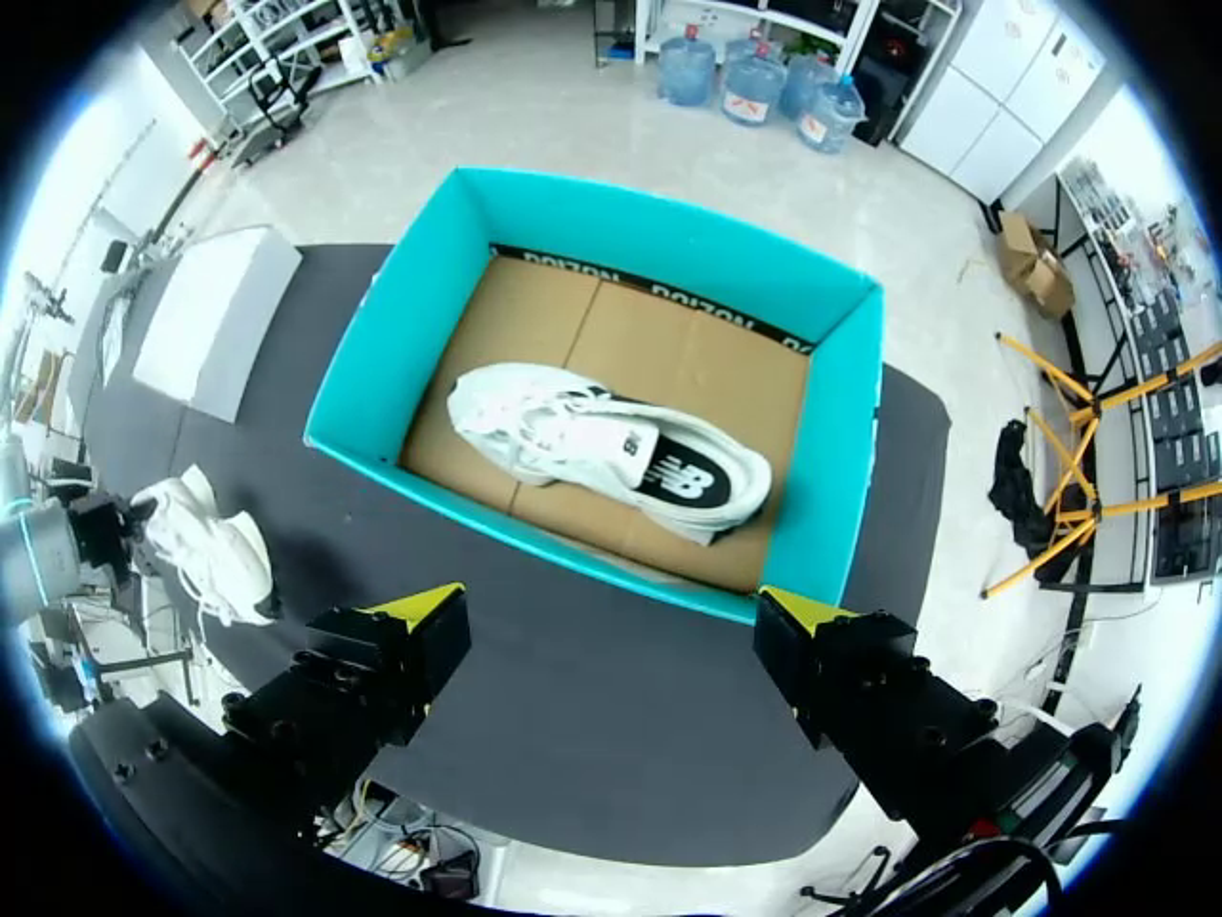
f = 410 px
**Question:** Starting a slow upward pan at the bottom of the picture, which would a viewer see before the other: the shoebox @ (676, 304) or the black insole?
**Answer:** the black insole

**Question:** If detections are sorted by top-left-origin y in descending order, which comes first, the shoebox or the black insole?
**Answer:** the black insole

